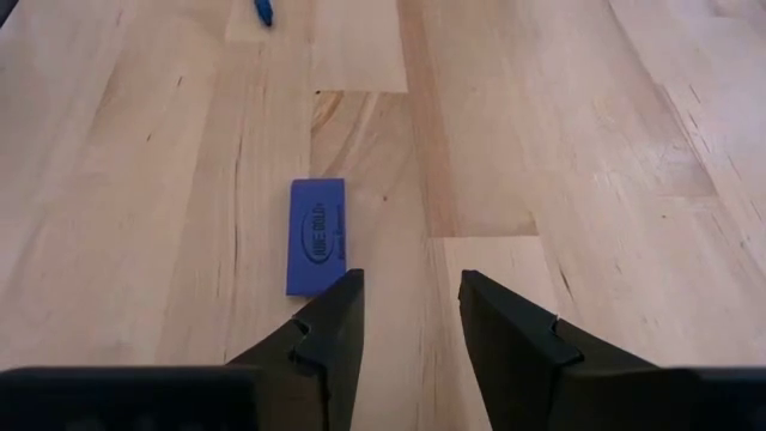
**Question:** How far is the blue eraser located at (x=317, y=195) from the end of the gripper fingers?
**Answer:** 2.3 inches, roughly.

